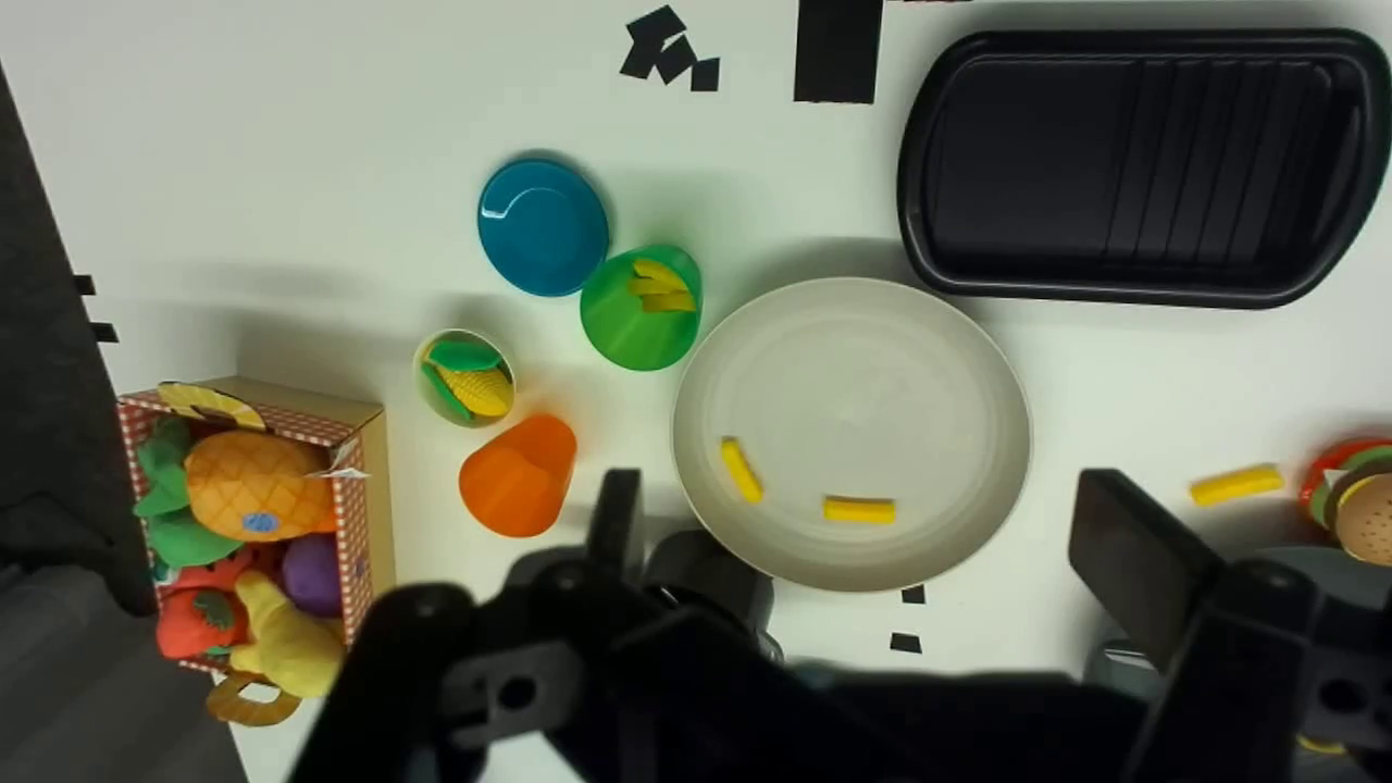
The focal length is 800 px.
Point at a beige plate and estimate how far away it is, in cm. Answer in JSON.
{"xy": [847, 359], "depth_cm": 56.4}
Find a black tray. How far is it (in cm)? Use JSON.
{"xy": [1131, 163], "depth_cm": 48.0}
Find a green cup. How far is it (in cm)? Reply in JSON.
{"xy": [621, 333], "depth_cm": 54.3}
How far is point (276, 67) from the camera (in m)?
0.564
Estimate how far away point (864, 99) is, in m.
0.500
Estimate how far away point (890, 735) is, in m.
0.079
